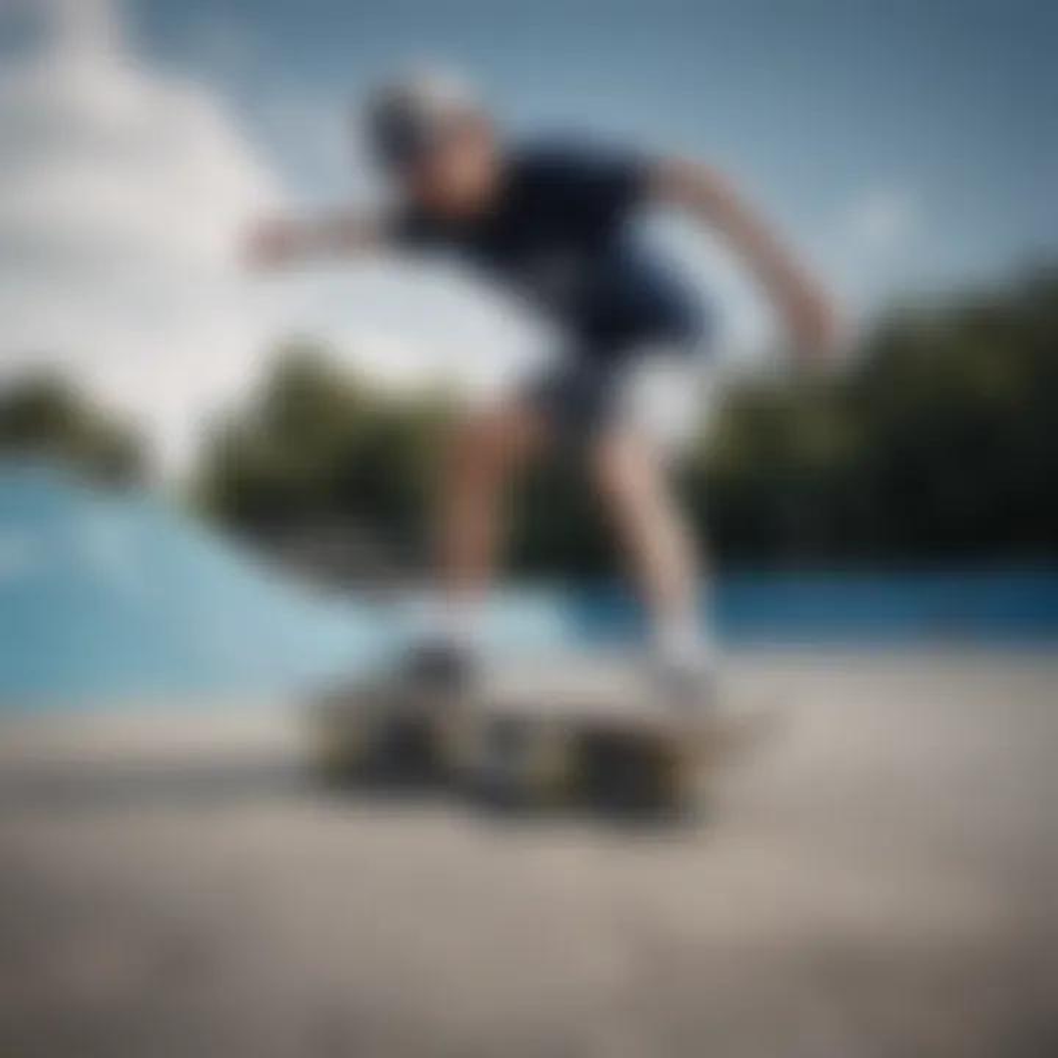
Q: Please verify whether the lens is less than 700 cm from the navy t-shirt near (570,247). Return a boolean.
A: true
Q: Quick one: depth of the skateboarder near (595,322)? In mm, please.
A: Roughly 2959 mm.
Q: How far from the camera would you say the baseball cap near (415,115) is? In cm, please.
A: Somewhere near 300.4 cm.
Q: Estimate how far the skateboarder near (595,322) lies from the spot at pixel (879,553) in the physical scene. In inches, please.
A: approx 26.0 in
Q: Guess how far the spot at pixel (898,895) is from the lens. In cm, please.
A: The depth is 290.5 cm.
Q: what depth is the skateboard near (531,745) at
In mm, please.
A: The depth is 2957 mm.
